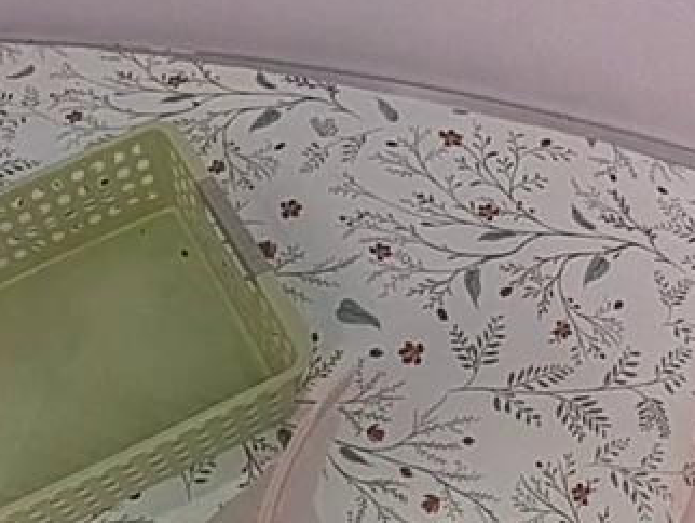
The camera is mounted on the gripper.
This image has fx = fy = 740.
nearest to cam (the spot at pixel (471, 139)|the spot at pixel (208, 504)) ... spot at pixel (208, 504)
depth reading for the spot at pixel (195, 470) (cm) ... 42.9
the spot at pixel (529, 349)–the spot at pixel (363, 87) distance (cm) ... 26.5
the spot at pixel (529, 349) z-depth (cm) ... 48.5
